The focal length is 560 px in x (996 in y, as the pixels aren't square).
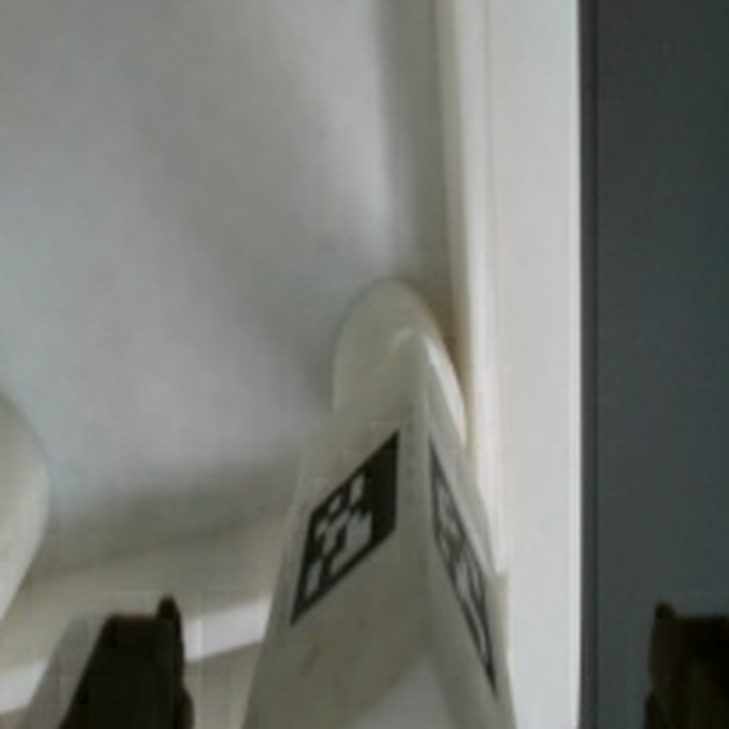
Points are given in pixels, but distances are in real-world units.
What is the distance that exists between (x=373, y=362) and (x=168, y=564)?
0.08m

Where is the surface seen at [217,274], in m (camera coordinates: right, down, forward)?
(-0.041, -0.014, 0.158)

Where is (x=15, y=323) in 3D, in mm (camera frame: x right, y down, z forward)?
(-96, -6, 157)

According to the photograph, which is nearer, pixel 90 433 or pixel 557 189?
pixel 557 189

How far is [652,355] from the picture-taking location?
0.17 m

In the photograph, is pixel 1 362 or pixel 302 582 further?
pixel 1 362

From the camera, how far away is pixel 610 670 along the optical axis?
7.64 inches

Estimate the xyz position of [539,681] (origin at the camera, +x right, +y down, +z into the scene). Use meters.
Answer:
(0.050, 0.051, 0.159)

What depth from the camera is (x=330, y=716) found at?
0.07 meters

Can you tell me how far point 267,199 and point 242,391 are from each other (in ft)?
0.11

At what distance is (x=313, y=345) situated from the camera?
0.538ft

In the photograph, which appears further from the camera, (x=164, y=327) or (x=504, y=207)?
(x=164, y=327)

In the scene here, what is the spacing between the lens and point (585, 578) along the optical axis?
0.19 meters

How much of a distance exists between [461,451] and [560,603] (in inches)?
2.00

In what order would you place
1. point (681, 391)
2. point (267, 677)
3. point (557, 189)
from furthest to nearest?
point (681, 391)
point (557, 189)
point (267, 677)

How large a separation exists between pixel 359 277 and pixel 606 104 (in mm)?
76

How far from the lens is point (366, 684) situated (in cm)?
6.9

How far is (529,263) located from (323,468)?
5.8cm

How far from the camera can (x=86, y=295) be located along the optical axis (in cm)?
15.7

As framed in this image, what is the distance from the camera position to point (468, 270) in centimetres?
13.4

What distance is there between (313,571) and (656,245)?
127mm

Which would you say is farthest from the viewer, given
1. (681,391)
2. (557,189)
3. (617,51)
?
(681,391)

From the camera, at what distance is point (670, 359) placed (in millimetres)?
174
